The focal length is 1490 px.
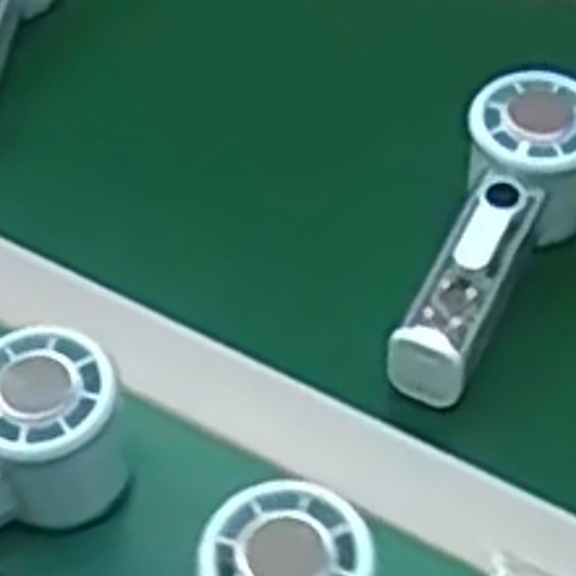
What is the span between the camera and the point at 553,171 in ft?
2.093

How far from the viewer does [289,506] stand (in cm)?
51.1

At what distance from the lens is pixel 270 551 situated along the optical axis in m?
0.500

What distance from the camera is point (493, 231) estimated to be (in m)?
0.630

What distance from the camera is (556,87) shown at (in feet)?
2.133

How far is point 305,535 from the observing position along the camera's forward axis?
50.1 cm

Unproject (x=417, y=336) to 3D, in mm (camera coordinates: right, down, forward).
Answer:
(50, 19, 591)

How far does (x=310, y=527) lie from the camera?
50.2cm

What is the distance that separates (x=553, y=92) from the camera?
650 millimetres

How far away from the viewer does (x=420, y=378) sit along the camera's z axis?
603 mm
